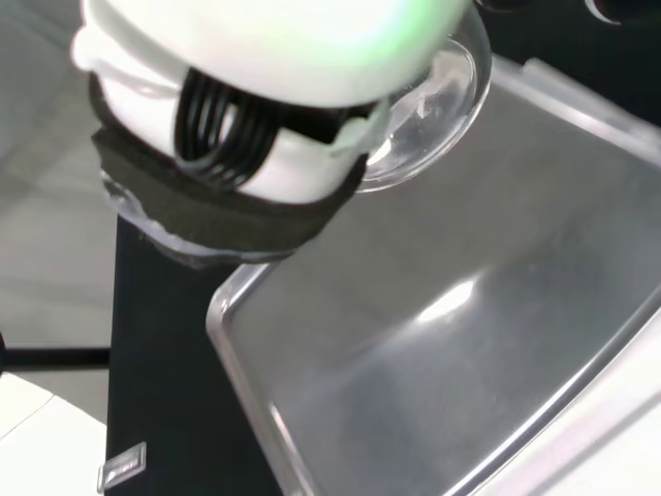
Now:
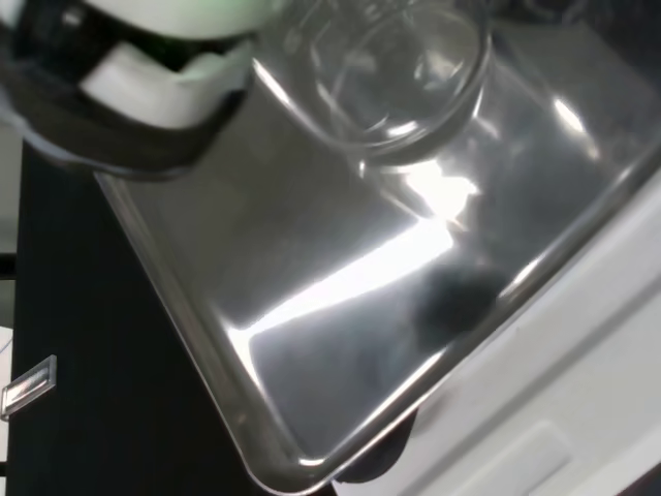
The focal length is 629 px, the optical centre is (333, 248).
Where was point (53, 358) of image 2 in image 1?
[143, 444]
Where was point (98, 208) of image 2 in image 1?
[184, 324]
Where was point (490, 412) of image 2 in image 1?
out of view
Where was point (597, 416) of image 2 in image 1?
out of view
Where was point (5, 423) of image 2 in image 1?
[100, 495]
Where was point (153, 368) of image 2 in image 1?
[228, 465]
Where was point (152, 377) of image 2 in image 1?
[227, 472]
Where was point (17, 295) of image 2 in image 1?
[111, 386]
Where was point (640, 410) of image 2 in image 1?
out of view
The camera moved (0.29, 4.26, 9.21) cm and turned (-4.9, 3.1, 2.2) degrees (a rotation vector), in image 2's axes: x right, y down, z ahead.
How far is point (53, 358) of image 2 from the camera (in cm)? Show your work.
Match in image 1: (143, 444)
Lens distortion: small
Without the rotation = (143, 444) rotated by (4.9, -3.1, -2.2) degrees = (117, 397)
Disparity in x = 117 − 53 = 64 px
Pixels from centre = 117 − 333 = -216 px
Depth = (focal length × move right − pixels from centre × move ahead) ÷ disparity = (629 × 0.29 − (-216) × 9.21) ÷ 64 = (182.41 − (-1989.36)) ÷ 64 = 2171.77 ÷ 64 = 33.9 cm
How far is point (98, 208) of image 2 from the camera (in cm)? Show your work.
Match in image 1: (184, 324)
Lens distortion: small
Without the rotation = (184, 324) rotated by (4.9, -3.1, -2.2) degrees = (151, 277)
Disparity in y = 277 − 208 = 69 px
Pixels from centre = 277 − 248 = 29 px
Depth = (focal length × move down − pixels from centre × move ahead) ÷ disparity = (629 × 4.26 − 29 × 9.21) ÷ 69 = (2679.54 − 267.09) ÷ 69 = 2412.45 ÷ 69 = 35.0 cm
